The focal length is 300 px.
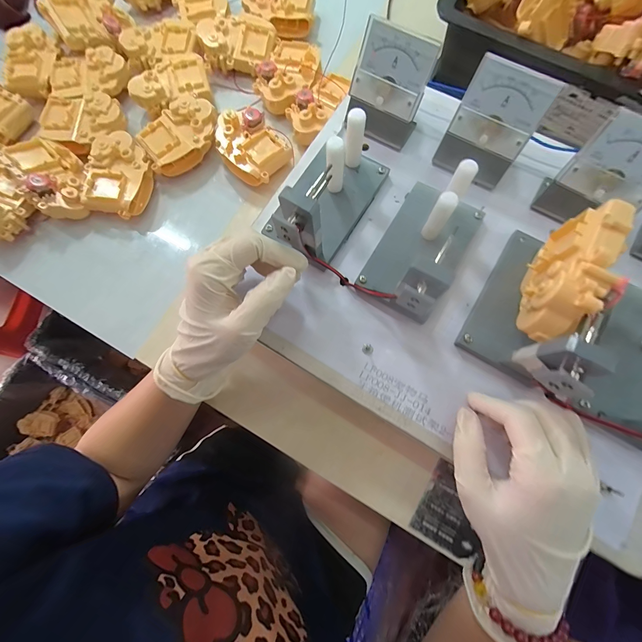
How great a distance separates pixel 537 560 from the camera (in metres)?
0.187

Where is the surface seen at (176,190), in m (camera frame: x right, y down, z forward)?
(-0.187, -0.169, 0.390)

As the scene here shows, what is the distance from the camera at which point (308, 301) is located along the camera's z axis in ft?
0.885

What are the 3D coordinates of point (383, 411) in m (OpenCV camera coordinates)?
(0.051, 0.074, 0.246)

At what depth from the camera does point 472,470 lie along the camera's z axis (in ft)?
0.675

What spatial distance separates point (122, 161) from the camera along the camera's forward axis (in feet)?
1.175

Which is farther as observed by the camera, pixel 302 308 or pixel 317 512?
pixel 317 512

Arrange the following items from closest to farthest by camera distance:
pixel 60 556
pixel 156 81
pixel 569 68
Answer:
pixel 60 556 < pixel 569 68 < pixel 156 81

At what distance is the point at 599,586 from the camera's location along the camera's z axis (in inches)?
9.92

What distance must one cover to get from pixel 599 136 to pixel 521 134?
5.3 centimetres

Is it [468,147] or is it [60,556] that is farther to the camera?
[468,147]

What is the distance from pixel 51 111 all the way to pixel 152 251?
0.222 metres

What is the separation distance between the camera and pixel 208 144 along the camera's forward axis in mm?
373

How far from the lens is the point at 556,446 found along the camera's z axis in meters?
0.187

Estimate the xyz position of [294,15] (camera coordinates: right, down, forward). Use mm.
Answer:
(-36, -414, 409)

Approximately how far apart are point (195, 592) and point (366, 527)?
0.905 feet

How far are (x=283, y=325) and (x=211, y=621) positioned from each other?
212mm

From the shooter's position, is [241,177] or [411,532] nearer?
[411,532]

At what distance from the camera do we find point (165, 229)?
0.399 meters

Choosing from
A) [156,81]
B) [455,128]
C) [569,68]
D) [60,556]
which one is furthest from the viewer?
[156,81]

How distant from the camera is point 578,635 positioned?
25.4 centimetres

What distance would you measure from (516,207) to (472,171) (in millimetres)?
85

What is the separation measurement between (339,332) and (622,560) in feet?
0.854
